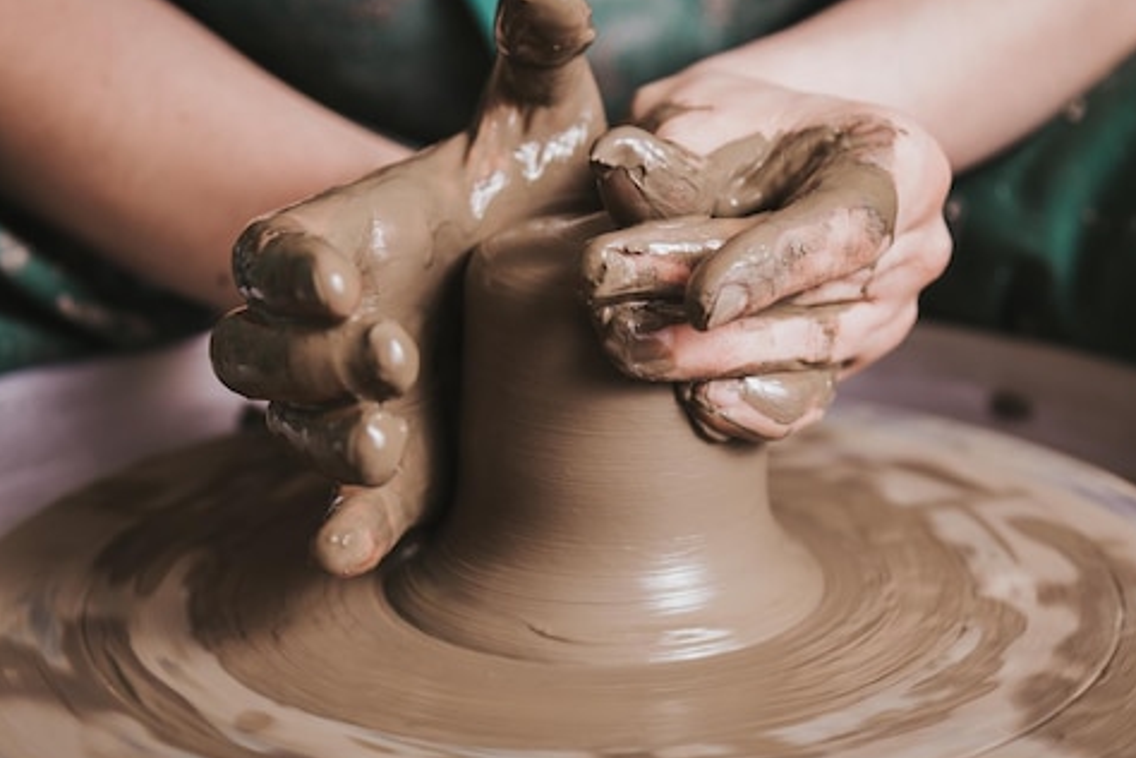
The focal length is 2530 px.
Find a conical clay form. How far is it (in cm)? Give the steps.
Location: (593, 495)
Edges: (468, 274), (689, 653)
Apparent span = sqrt((689 - 468)**2 + (653 - 274)**2) = 439 px
True span ~ 11.5 cm
Depth = focal length * true span / apparent span = 2530 * 11.5 / 439 = 66.3 cm
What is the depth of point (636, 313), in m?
0.632
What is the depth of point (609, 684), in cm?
63.9
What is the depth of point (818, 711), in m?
0.631
